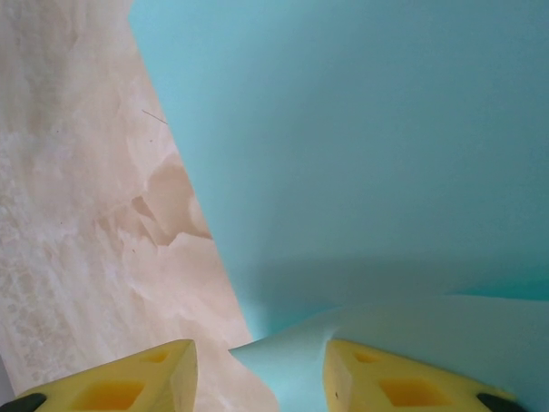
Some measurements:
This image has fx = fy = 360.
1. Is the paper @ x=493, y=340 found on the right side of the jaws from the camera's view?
yes
